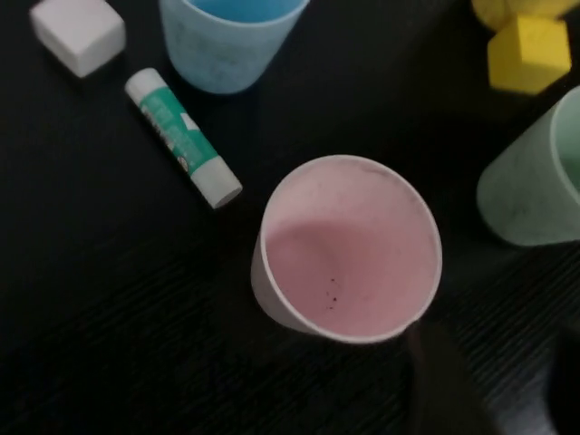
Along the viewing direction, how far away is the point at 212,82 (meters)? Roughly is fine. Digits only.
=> 0.32
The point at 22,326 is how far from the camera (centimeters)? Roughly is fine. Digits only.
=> 27
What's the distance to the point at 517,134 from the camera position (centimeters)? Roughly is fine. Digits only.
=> 38
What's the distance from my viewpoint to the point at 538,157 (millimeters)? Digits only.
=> 279
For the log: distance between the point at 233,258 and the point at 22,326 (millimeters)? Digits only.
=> 110
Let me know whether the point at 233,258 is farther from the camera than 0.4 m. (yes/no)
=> no
